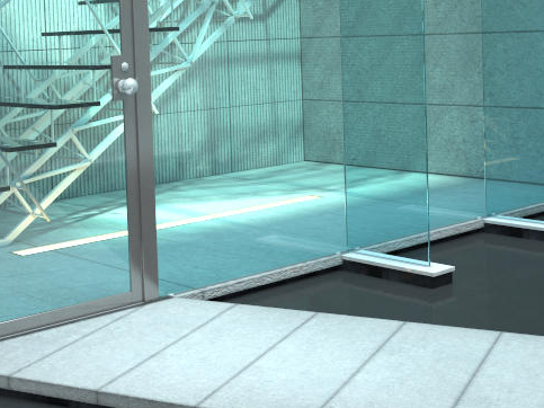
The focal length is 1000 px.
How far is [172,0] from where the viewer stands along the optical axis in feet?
10.6

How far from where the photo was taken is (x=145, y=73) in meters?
3.17

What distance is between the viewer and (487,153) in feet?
15.0

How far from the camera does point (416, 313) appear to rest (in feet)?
11.0

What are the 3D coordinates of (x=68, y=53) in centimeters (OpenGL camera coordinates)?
(-62, 45, -296)

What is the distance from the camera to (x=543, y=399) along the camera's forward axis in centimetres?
244

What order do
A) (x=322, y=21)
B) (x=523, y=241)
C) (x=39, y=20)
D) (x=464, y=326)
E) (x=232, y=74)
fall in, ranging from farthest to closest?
1. (x=523, y=241)
2. (x=322, y=21)
3. (x=232, y=74)
4. (x=464, y=326)
5. (x=39, y=20)

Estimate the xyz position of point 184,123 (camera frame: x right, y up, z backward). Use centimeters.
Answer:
(-29, 27, -331)

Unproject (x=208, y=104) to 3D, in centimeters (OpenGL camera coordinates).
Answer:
(-21, 34, -338)

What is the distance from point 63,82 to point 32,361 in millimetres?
826

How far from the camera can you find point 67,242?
304 cm

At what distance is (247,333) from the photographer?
295 cm

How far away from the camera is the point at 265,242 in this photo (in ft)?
12.0

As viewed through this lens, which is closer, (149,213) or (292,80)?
(149,213)

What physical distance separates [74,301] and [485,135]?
2225 mm

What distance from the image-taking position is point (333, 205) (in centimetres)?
389

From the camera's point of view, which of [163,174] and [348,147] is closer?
[163,174]

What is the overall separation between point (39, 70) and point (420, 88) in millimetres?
1406

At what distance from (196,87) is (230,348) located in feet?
3.13

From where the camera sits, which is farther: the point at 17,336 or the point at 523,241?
the point at 523,241

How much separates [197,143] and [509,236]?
1.73 m

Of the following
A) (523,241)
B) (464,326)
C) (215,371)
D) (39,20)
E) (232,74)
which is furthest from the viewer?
(523,241)

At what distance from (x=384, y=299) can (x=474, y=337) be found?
649 mm
